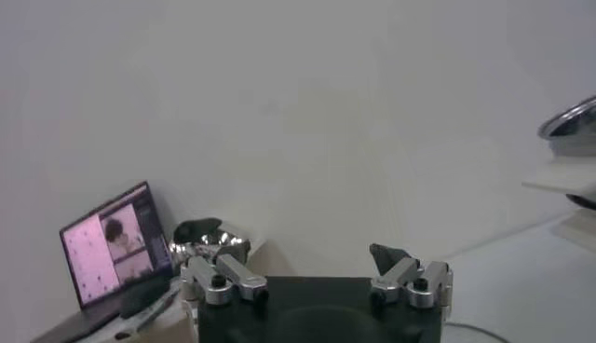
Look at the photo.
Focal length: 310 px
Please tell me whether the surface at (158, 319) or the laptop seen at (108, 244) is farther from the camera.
the laptop seen at (108, 244)

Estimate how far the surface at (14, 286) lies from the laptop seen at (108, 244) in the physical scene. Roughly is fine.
approximately 505 millimeters

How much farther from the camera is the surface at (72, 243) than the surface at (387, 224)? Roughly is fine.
approximately 273 millimeters

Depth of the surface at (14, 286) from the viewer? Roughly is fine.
approximately 1061 millimeters

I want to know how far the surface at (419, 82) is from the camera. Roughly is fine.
approximately 629 millimeters

